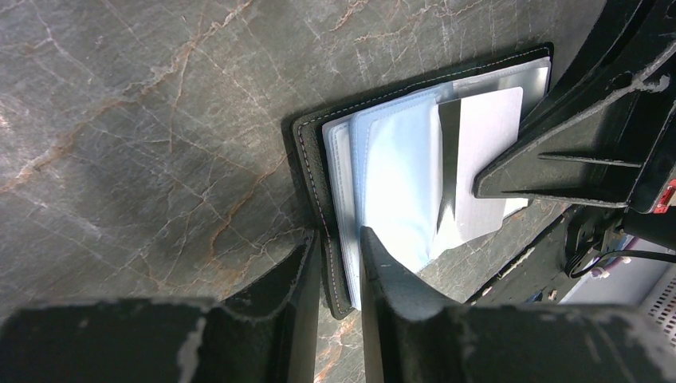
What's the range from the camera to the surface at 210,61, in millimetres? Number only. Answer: 107
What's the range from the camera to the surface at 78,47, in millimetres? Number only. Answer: 89
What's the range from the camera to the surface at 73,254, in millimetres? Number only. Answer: 104
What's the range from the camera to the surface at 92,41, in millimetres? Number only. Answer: 90
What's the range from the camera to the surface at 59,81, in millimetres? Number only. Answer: 89
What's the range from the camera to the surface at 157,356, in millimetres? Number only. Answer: 31
